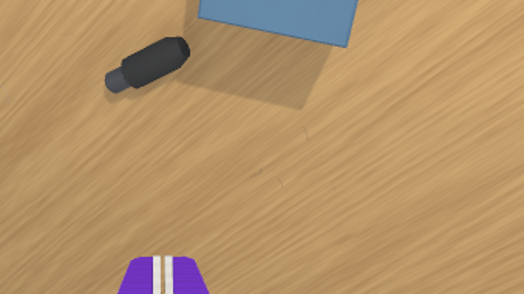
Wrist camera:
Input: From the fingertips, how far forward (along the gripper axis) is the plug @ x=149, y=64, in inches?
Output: 7.4 inches
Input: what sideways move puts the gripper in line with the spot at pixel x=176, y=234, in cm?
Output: 1.1 centimetres to the right
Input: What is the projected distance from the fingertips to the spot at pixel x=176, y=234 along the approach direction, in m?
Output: 0.181 metres
